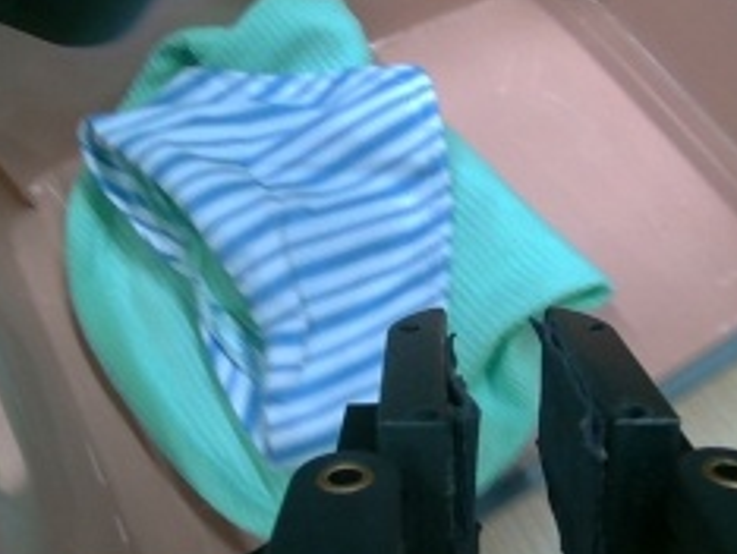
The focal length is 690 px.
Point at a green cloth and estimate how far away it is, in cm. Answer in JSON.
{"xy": [518, 272], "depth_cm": 20.2}
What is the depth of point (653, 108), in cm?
26.8
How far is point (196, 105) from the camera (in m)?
0.210
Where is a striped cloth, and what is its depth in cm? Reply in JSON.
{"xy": [272, 171], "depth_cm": 20.8}
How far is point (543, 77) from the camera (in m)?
0.273
